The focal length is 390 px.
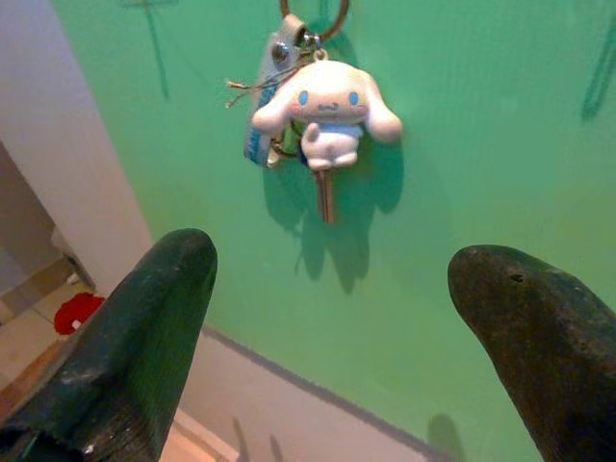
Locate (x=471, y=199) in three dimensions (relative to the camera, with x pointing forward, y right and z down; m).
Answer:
(0.156, 0.066, -0.010)

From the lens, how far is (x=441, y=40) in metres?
0.130

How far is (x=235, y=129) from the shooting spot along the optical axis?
0.672 feet

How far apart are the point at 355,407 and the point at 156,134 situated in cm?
26.8

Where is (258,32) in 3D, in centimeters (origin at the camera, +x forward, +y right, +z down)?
(16.5, -2.1, -8.1)

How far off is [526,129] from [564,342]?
9.1 cm

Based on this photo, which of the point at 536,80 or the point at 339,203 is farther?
the point at 339,203

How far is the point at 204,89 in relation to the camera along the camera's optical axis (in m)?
0.201

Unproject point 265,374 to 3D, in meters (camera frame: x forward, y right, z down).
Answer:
(0.405, -0.045, 0.158)

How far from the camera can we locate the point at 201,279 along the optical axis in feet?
0.285

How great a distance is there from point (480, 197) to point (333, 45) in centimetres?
8.3

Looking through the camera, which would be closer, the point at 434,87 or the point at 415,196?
the point at 434,87

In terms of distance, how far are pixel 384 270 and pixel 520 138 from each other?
0.312 ft

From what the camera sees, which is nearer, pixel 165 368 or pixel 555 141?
pixel 165 368

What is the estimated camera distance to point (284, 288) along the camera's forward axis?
0.881 ft

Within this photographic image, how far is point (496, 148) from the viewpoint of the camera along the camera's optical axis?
0.461 ft

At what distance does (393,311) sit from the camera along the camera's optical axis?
0.721ft

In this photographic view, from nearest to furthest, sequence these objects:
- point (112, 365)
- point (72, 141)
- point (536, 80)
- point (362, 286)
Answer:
point (112, 365) < point (536, 80) < point (362, 286) < point (72, 141)

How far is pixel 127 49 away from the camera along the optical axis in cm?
21.7

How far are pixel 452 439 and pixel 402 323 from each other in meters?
0.110

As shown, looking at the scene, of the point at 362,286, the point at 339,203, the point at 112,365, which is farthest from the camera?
the point at 362,286

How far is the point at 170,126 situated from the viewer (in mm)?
235
